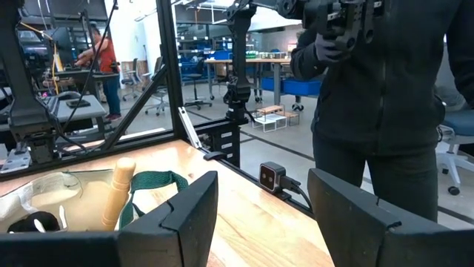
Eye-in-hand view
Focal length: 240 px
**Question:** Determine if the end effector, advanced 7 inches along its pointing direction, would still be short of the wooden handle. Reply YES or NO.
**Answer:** NO

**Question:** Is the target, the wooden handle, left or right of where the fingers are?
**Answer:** left

